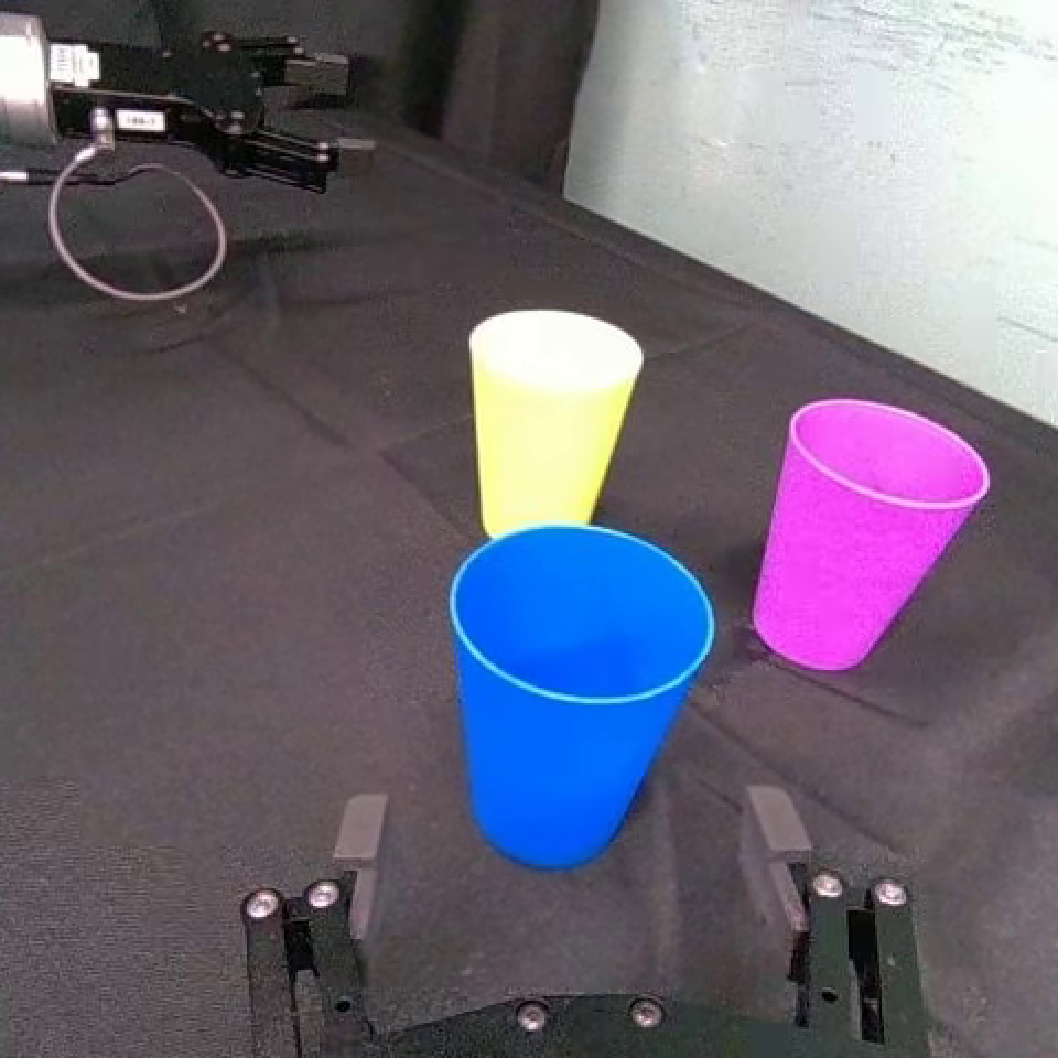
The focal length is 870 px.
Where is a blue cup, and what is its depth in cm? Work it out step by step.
Pixel: (583, 627)
Opposite edges: (478, 820), (621, 535)
Apparent size = √((621 - 478)² + (820 - 535)²) = 319 px
Actual size ≈ 8.9 cm
Depth = focal length · actual size / apparent size = 870 · 8.9 / 319 = 24.3 cm
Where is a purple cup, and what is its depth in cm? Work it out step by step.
Pixel: (926, 479)
Opposite edges: (847, 666), (898, 409)
Apparent size = √((898 - 847)² + (666 - 409)²) = 262 px
Actual size ≈ 9.3 cm
Depth = focal length · actual size / apparent size = 870 · 9.3 / 262 = 30.9 cm
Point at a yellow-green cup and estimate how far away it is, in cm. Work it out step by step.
Pixel: (583, 364)
Opposite edges: (477, 426), (625, 416)
Apparent size = √((625 - 477)² + (426 - 416)²) = 148 px
Actual size ≈ 5.4 cm
Depth = focal length · actual size / apparent size = 870 · 5.4 / 148 = 31.7 cm
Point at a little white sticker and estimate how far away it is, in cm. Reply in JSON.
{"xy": [128, 120], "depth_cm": 41.3}
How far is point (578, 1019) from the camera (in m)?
0.121
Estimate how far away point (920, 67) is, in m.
0.721
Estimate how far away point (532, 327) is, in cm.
34.1
